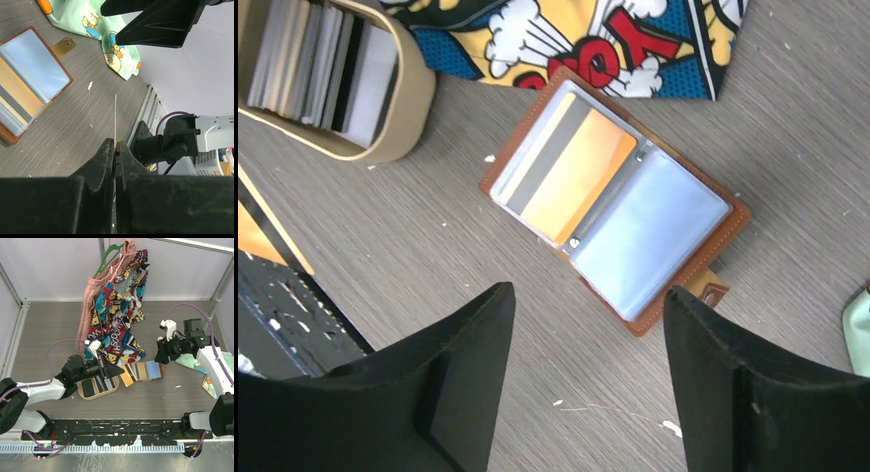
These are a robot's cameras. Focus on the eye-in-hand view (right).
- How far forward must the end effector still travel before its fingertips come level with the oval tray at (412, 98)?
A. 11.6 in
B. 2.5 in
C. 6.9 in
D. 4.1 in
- C
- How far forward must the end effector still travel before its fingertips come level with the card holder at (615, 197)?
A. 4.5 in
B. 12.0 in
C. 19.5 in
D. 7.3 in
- A
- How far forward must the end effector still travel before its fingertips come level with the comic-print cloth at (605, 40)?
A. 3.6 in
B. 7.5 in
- B
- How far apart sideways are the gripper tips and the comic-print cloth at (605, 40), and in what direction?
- right by 0.4 in
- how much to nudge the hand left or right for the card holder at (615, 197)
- right by 0.7 in
